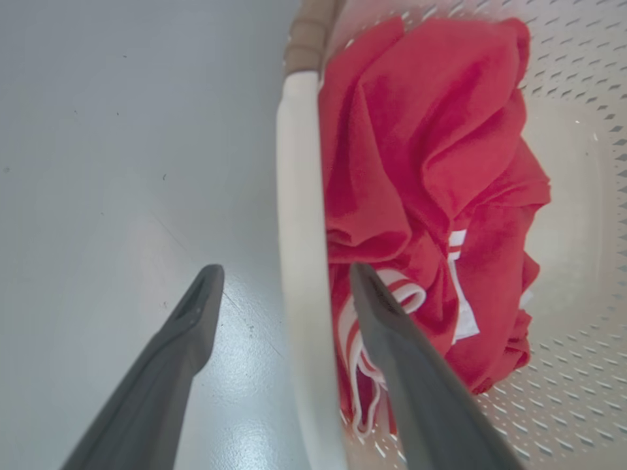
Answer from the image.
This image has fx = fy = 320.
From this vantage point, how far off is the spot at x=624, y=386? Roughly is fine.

0.21m.

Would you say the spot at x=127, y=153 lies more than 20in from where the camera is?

No.

